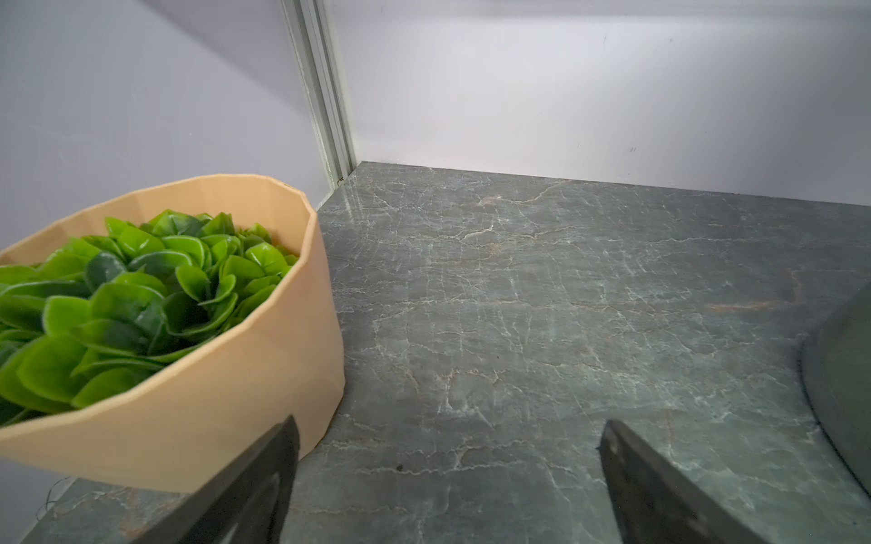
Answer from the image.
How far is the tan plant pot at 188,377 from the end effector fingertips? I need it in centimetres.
7.9
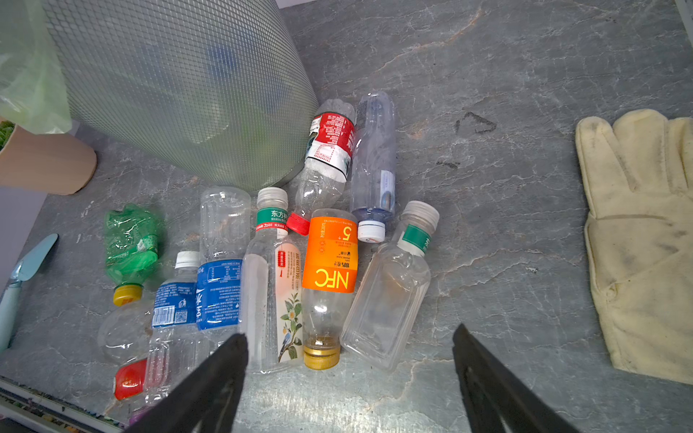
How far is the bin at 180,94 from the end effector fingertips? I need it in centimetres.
22.5
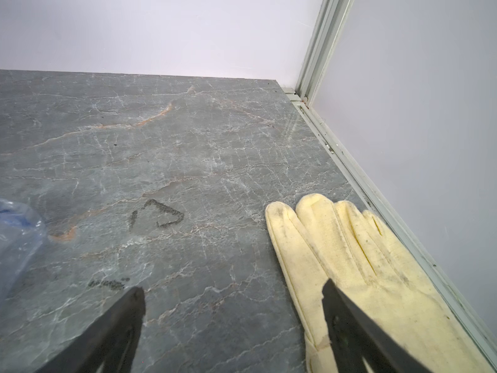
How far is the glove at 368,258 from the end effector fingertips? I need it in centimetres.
15.5
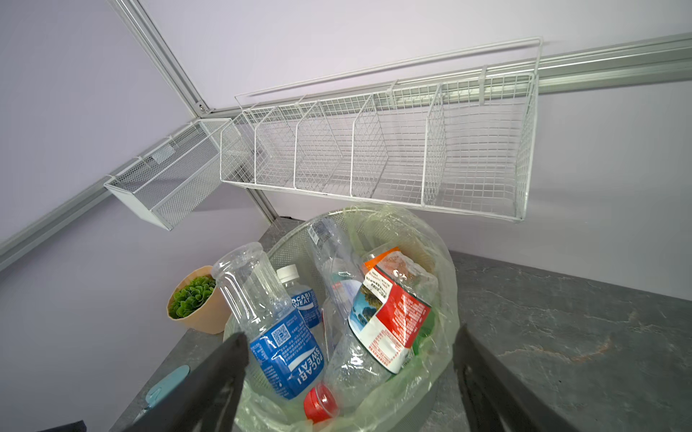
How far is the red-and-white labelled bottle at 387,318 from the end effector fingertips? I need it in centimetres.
14.5
